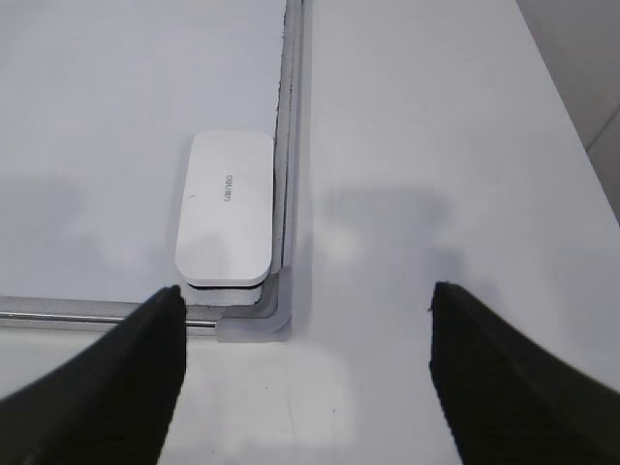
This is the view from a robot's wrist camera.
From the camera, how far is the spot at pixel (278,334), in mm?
Roughly 302 mm from the viewpoint.

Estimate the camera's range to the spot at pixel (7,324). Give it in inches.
11.5 in from the camera.

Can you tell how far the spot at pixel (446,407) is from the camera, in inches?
4.4 in from the camera.

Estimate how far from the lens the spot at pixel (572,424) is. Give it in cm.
Estimated at 6.5 cm.

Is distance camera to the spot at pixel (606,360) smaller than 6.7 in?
No.

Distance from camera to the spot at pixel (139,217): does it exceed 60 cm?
No.

